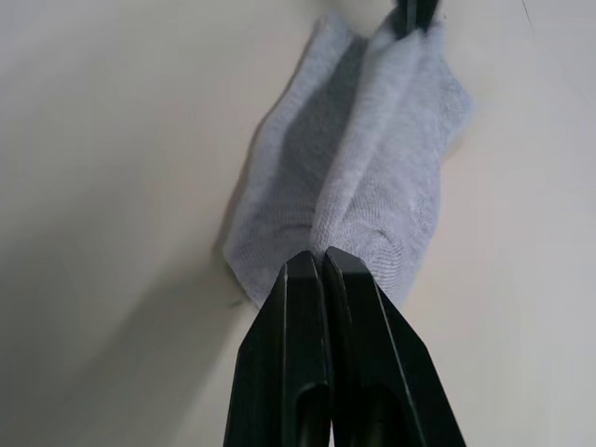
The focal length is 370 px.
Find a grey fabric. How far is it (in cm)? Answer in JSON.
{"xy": [367, 202], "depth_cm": 12.4}
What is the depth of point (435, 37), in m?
0.176
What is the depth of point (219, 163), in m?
0.144
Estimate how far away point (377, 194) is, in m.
0.128
